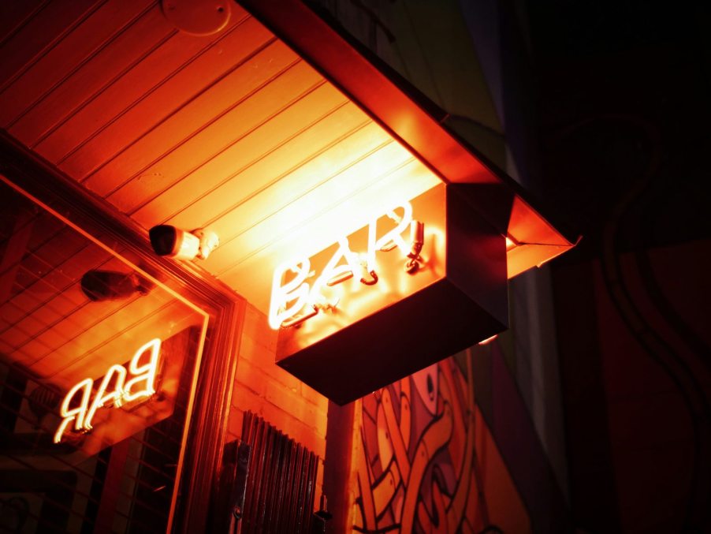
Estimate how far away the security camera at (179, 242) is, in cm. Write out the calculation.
Edge pixels: (148, 236), (218, 245)
Actual span: about 34.2 cm
Span in the image = sqrt((218 - 148)^2 + (245 - 236)^2) = 71 px
Focal length: about 800 px
Distance = focal length * actual span / span in the image = 800 * 34.2 / 71 = 385.4 cm
